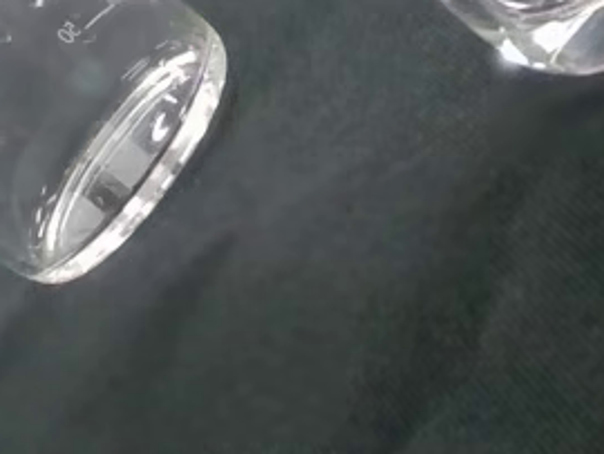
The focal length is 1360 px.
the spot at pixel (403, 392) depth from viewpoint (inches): 6.0
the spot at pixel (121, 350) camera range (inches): 8.8
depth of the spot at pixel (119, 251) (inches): 10.0
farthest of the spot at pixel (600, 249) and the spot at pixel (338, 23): spot at pixel (338, 23)
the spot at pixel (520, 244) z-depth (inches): 6.0
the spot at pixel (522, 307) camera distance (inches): 5.7
